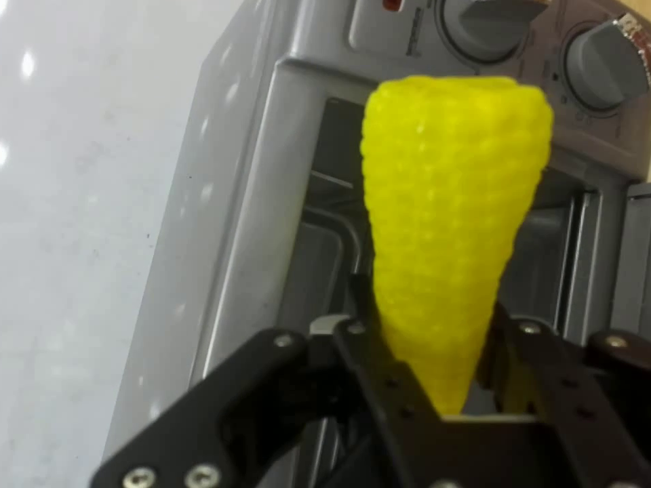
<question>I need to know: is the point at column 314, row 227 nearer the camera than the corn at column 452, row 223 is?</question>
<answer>no</answer>
